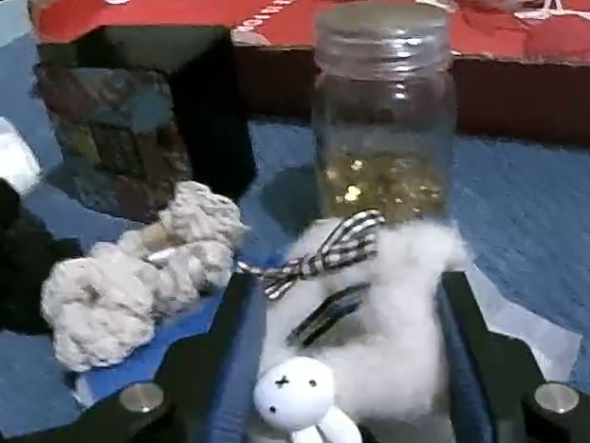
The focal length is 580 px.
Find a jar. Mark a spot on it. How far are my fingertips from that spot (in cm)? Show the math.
Where the fingertips would meet: pixel (349, 301), depth ≈ 12.9 cm
Jar: pixel (382, 105), depth ≈ 15.9 cm
Ahead = object depth − fingertip depth = 15.9 − 12.9 = 3.0 cm
Right of the fingertips ≈ 0.9 cm
Down from the fingertips ≈ -4.6 cm
Total distance = √(ahead² + right² + down²) = √(3.0² + 0.9² + (-4.6)²) = 5.6 cm
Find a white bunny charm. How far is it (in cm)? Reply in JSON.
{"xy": [293, 393], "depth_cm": 10.1}
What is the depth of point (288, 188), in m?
0.23
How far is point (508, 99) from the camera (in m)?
0.22
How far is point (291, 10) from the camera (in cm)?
40.8
